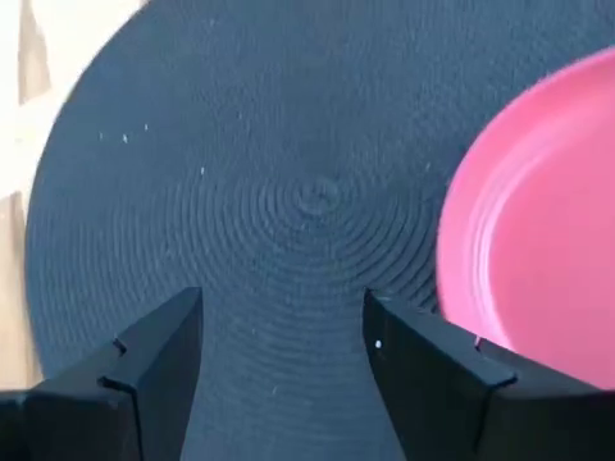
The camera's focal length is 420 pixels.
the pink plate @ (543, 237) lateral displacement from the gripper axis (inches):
4 to the right
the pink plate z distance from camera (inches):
7
